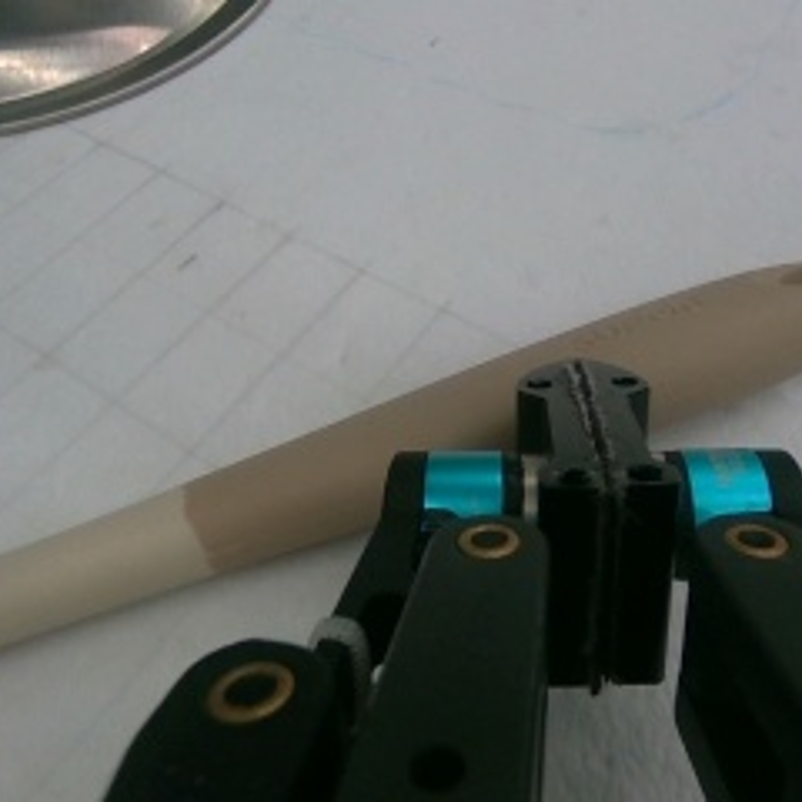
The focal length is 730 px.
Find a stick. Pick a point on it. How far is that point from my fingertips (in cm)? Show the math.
Where the fingertips would meet: at (558, 442), depth ≈ 11.2 cm
Stick: at (730, 335), depth ≈ 10.0 cm
Forward = object depth - fingertip depth = 10.0 - 11.2 = -1.2 cm
Right of the fingertips ≈ 2.3 cm
Down from the fingertips ≈ -1.5 cm
Distance = sqrt(forward^2 + right^2 + down^2) = sqrt((-1.2)^2 + 2.3^2 + (-1.5)^2) = 3.0 cm
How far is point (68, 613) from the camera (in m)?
0.105
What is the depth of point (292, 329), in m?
0.138
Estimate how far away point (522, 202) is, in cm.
15.4
